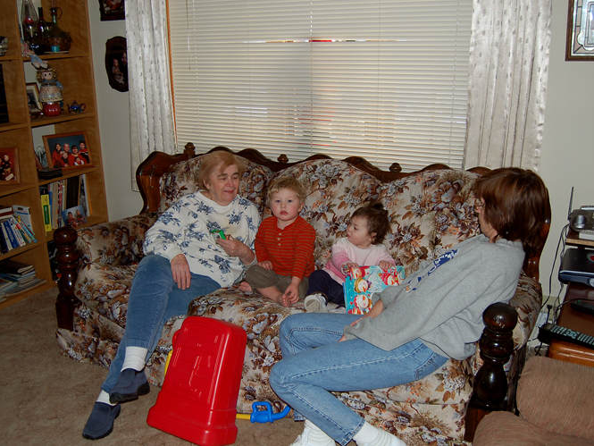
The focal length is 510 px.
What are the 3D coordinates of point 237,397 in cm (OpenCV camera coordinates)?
(-24, 69, 202)

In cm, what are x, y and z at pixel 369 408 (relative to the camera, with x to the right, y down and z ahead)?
(28, 71, 195)

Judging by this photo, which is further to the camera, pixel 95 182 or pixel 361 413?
pixel 95 182

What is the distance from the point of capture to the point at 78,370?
2520mm

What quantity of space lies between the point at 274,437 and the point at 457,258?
3.47 ft

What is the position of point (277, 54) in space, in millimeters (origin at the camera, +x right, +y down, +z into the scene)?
(-121, -1033, 3135)

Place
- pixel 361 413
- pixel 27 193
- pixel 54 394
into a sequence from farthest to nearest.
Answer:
pixel 27 193
pixel 54 394
pixel 361 413

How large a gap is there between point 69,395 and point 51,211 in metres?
1.66

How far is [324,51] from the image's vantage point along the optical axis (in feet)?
9.80

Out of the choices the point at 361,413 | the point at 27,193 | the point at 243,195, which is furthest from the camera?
the point at 27,193

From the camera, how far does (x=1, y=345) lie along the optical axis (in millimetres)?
2786

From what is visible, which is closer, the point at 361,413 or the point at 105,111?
the point at 361,413

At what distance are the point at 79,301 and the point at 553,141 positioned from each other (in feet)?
8.27

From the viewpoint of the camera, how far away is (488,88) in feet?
8.33

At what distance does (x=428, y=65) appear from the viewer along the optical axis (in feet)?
9.05

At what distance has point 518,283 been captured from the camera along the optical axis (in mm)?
2128

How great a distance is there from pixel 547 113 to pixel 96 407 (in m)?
2.49

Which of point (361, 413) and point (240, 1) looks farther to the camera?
point (240, 1)

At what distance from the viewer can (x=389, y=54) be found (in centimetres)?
284

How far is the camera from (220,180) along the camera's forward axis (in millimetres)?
2536

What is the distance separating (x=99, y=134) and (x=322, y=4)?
6.28 ft

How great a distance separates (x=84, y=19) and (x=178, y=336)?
261cm

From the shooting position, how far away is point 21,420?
2165 millimetres
